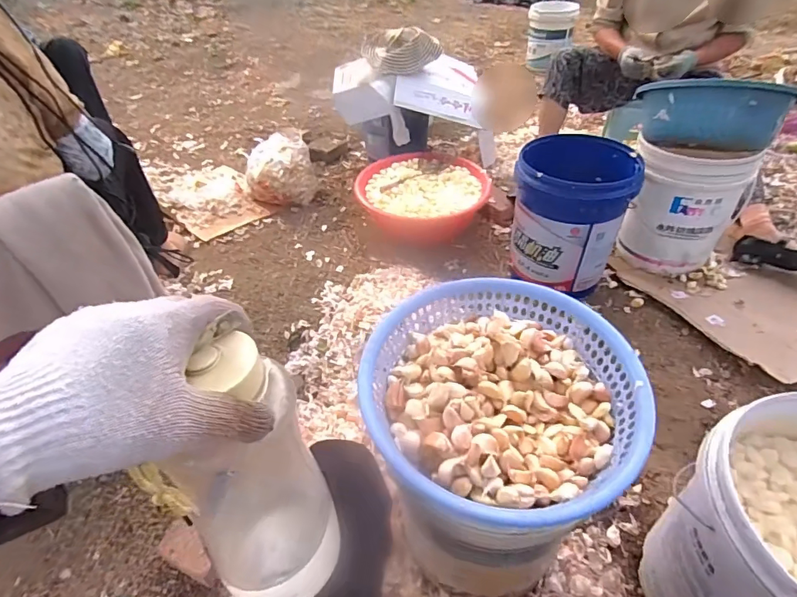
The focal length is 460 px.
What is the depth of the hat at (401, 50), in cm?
168.9
